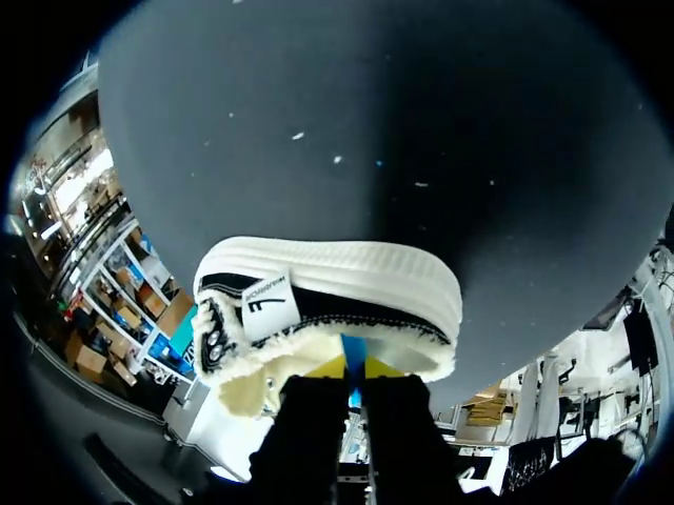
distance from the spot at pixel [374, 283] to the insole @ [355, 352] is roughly 0.033 m
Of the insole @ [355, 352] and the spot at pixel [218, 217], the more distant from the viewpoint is the spot at pixel [218, 217].
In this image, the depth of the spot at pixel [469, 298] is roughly 0.123 m.
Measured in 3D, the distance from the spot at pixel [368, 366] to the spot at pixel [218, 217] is 0.166 m.
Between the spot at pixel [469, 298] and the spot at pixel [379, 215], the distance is 0.076 m.
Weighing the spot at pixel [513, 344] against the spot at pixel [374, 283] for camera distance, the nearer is the spot at pixel [374, 283].
